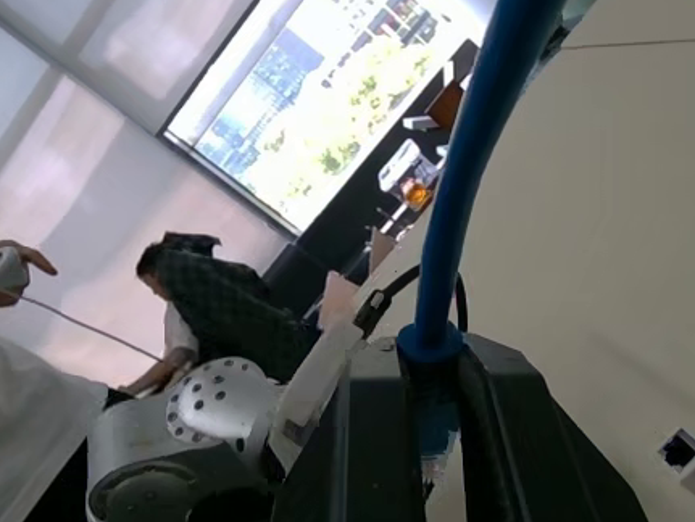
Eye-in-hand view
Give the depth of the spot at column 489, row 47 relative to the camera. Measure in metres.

Roughly 0.066 m from the viewpoint.

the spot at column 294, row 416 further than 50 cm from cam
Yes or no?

no

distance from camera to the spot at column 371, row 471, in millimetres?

Approximately 64 mm.

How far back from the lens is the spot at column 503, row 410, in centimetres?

Roughly 7.2 cm from the viewpoint.

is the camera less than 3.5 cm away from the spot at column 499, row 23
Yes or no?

no

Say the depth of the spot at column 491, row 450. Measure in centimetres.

About 6.9 cm from the camera.

